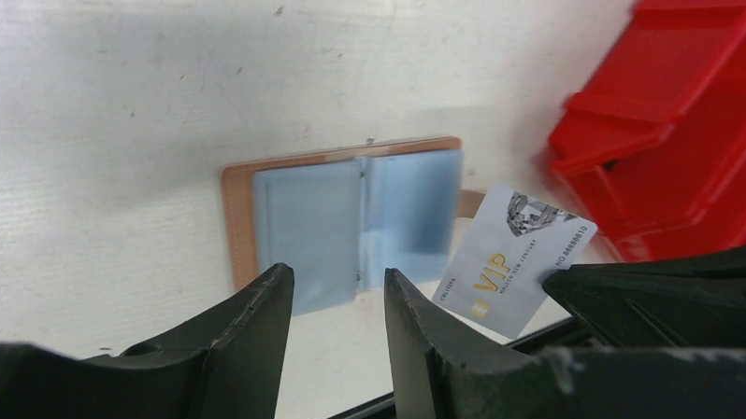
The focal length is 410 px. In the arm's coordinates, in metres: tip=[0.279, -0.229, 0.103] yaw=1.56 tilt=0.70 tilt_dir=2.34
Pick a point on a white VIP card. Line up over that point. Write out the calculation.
White VIP card: pixel (526, 238)
Where the gripper would land: (260, 204)
Offset right in the picture ≈ 0.111 m
Offset up in the picture ≈ -0.012 m
Picture right, in the arm's axes = (cos(yaw), sin(yaw)) = (cos(1.56), sin(1.56)) = (0.011, 1.000)
Picture up, in the arm's axes = (-sin(yaw), cos(yaw)) = (-1.000, 0.011)
Move = offset right × picture right + offset up × picture up = 0.111 × (0.011, 1.000) + (-0.012) × (-1.000, 0.011) = (0.013, 0.111) m
New position = tip + move = (0.279, -0.229) + (0.013, 0.111) = (0.292, -0.118) m
Length of the move = √(0.013² + 0.111²) = 0.112 m
Lined up before moving (within 0.02 m)? 0.112 ≥ 0.02, so no
